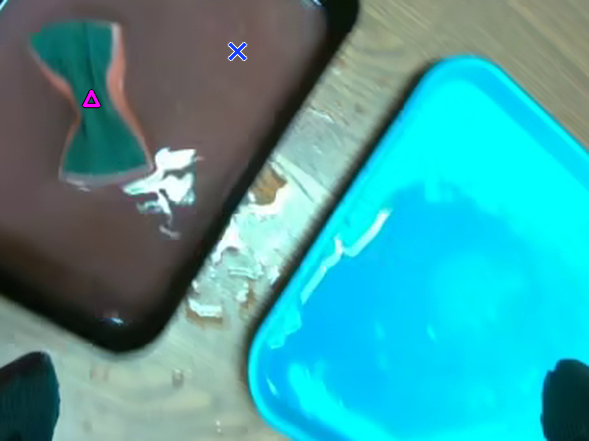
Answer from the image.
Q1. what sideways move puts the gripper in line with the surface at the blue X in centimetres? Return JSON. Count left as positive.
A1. {"left_cm": 4.2}

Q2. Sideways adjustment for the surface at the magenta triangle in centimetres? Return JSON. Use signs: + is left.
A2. {"left_cm": 11.8}

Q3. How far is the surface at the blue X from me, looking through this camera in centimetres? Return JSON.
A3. {"estimate_cm": 34.7}

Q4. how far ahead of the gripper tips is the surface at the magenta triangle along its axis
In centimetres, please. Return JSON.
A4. {"estimate_cm": 22.0}

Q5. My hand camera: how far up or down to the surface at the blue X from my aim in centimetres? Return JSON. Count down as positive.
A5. {"down_cm": -0.5}

